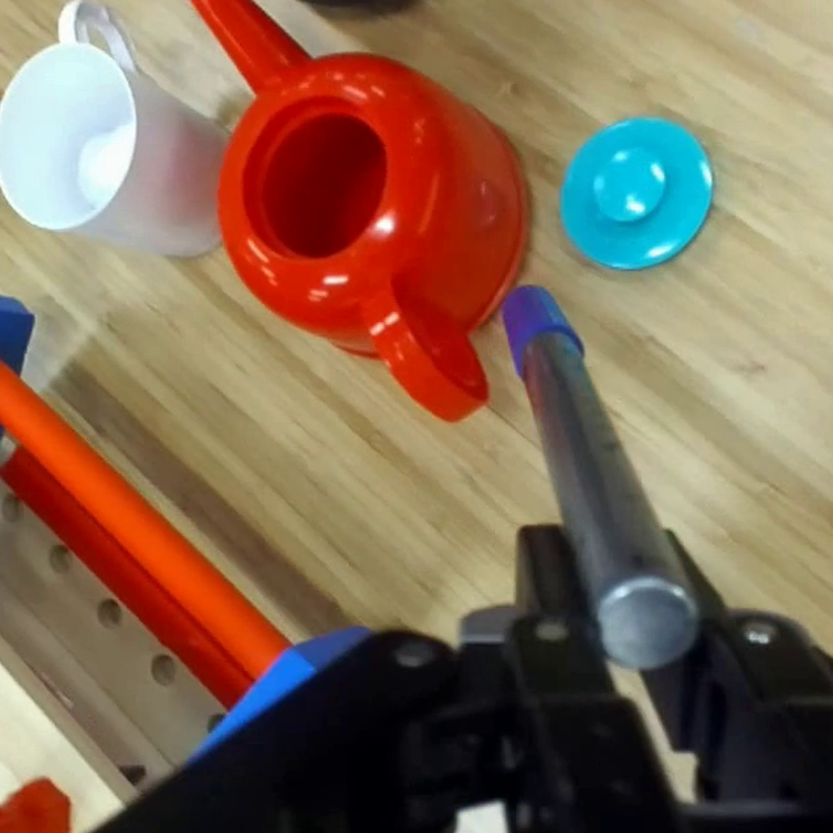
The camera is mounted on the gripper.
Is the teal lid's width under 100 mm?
yep
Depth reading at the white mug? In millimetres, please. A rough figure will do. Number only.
379
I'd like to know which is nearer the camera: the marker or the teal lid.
marker
